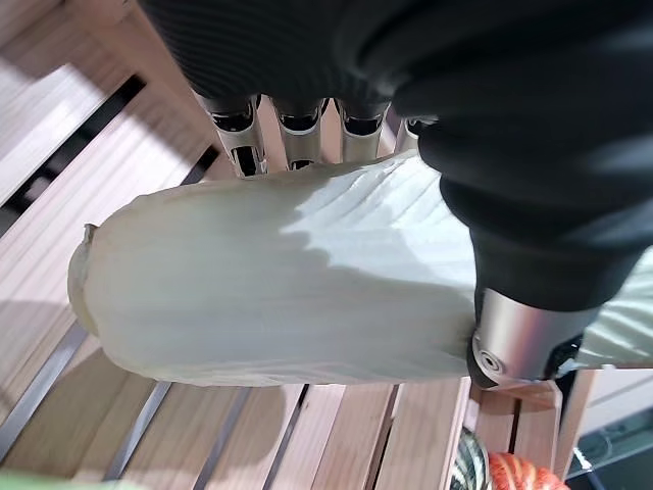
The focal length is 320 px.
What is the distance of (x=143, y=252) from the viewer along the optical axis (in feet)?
0.362

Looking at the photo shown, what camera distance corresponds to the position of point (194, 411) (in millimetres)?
298

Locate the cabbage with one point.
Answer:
(285, 286)

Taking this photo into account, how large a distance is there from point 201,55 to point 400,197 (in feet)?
0.221

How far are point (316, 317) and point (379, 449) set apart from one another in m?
0.318

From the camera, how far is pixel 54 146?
0.229 metres

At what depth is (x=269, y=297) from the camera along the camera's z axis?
10.6cm

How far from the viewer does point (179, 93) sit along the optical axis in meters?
0.280

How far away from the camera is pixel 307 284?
106mm

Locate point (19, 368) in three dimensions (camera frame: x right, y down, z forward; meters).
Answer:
(-0.212, 0.070, 0.215)

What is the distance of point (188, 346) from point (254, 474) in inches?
12.04

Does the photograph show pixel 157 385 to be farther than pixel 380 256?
Yes

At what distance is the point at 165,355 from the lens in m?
0.111

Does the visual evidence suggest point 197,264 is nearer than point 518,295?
No

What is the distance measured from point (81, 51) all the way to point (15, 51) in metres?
0.041

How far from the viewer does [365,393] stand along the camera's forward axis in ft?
1.323

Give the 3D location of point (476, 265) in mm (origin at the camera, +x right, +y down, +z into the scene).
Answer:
(35, 0, 77)

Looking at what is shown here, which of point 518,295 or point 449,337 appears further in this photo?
point 449,337
